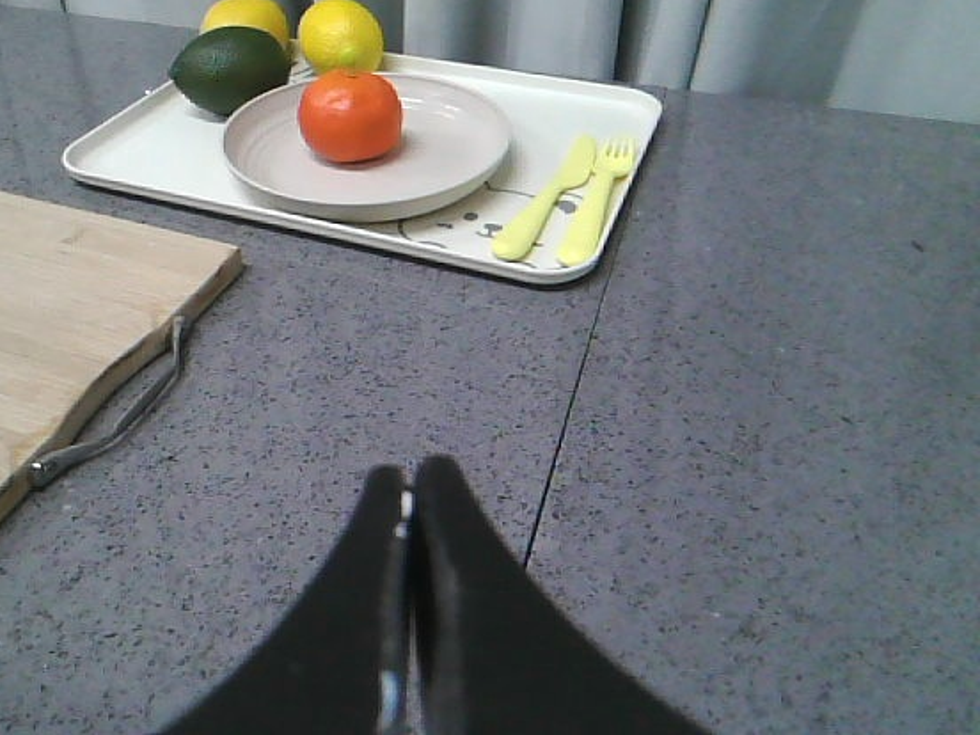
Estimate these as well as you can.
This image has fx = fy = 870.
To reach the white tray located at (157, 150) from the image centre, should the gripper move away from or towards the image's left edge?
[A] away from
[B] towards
B

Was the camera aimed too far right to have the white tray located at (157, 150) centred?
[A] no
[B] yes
B

